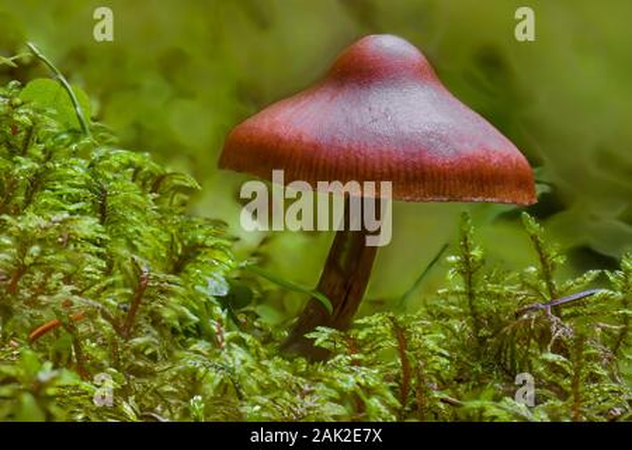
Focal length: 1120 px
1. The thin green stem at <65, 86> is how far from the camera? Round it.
0.13m.
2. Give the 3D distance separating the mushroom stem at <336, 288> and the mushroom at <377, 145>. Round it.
0.02m.
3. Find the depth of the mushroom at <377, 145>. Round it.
0.12m.
